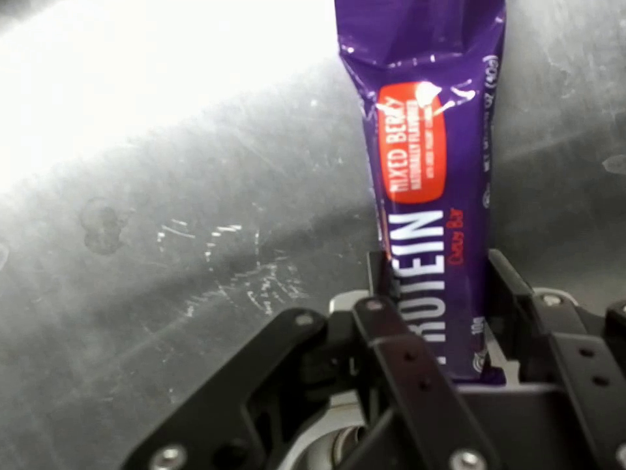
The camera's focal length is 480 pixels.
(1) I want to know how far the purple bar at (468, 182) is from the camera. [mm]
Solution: ~136 mm.
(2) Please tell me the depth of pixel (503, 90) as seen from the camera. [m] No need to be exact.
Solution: ~0.15 m.
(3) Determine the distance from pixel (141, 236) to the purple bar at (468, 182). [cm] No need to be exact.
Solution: ~13 cm.
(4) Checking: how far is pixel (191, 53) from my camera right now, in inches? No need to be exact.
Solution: ~7 in.
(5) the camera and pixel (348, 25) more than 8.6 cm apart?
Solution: Yep.
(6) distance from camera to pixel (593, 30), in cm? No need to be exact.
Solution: ~14 cm.
